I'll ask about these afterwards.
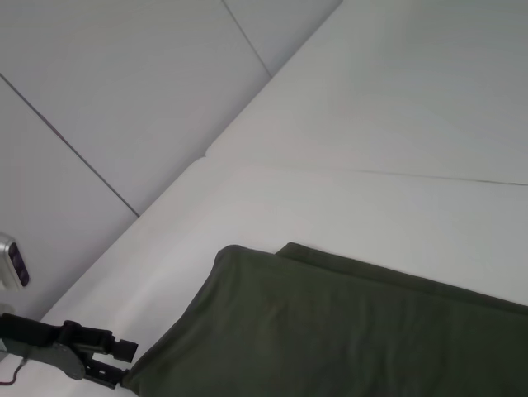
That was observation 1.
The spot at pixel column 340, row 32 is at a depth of 92.6 cm.
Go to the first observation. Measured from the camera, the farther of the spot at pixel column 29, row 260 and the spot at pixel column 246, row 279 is the spot at pixel column 29, row 260.
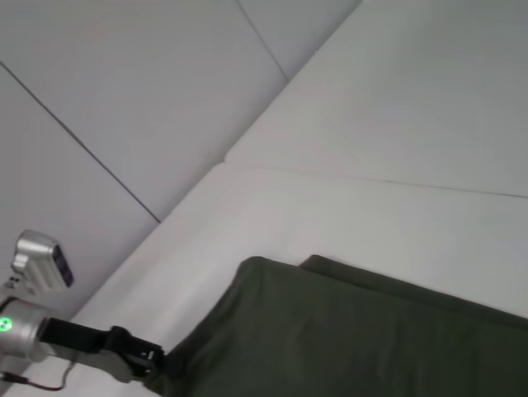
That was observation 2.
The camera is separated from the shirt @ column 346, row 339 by 44.1 cm.
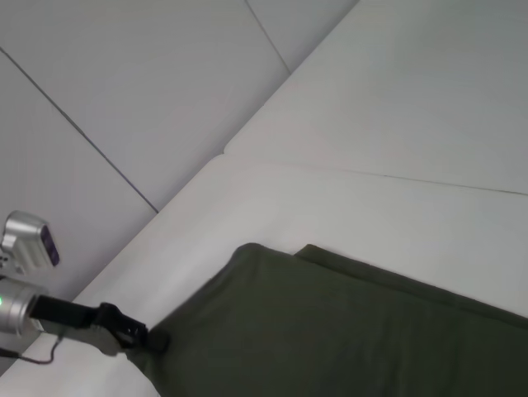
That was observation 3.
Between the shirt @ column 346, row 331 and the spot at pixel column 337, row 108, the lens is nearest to the shirt @ column 346, row 331.
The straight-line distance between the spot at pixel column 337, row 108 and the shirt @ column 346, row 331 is 40.6 cm.
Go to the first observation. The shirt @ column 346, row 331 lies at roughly 41.7 cm from the camera.
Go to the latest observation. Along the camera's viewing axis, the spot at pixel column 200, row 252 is 68.6 cm out.
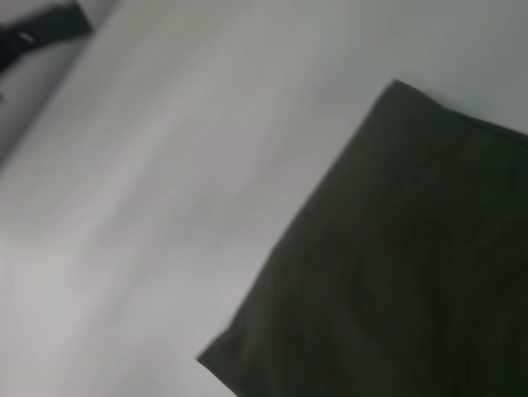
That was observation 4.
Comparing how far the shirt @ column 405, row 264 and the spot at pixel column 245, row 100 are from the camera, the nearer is the shirt @ column 405, row 264.
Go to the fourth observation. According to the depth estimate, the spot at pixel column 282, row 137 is 40.4 cm from the camera.
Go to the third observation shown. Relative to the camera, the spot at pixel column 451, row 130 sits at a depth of 56.0 cm.
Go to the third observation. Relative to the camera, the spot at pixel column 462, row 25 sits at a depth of 71.3 cm.
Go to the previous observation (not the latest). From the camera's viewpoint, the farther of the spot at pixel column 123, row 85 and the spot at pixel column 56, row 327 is the spot at pixel column 123, row 85.
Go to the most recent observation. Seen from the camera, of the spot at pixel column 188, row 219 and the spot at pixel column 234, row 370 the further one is the spot at pixel column 188, row 219.
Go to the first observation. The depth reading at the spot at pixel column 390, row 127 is 60.2 cm.
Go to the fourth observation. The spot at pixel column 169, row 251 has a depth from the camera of 42.8 cm.
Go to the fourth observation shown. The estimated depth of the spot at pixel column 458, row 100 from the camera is 33.1 cm.
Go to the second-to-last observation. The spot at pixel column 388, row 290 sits 44.8 cm from the camera.
